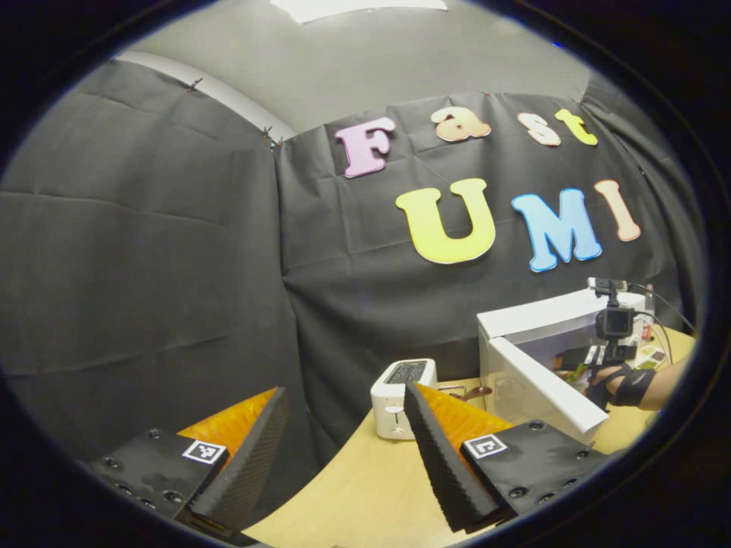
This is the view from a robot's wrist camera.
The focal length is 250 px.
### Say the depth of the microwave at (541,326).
approx. 41.0 centimetres

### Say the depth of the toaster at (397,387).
approx. 48.4 centimetres

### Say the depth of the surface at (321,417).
approx. 90.3 centimetres

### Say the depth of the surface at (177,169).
approx. 54.8 centimetres

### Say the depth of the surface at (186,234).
approx. 56.7 centimetres

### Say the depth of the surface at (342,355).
approx. 90.3 centimetres

